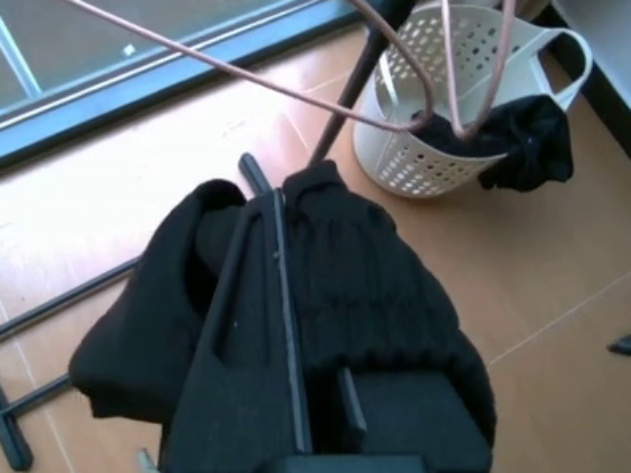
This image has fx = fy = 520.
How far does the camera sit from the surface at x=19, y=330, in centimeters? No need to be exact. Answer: Estimated at 109 centimeters.
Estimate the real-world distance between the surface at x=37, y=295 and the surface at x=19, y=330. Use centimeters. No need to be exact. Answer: Close to 8 centimeters.
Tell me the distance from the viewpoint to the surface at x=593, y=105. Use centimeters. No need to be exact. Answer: Estimated at 164 centimeters.
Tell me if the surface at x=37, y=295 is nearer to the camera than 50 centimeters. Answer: No.
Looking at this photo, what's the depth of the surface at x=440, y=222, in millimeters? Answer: I'd estimate 1404 millimeters.
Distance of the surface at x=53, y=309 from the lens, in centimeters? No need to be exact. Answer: Around 111 centimeters.
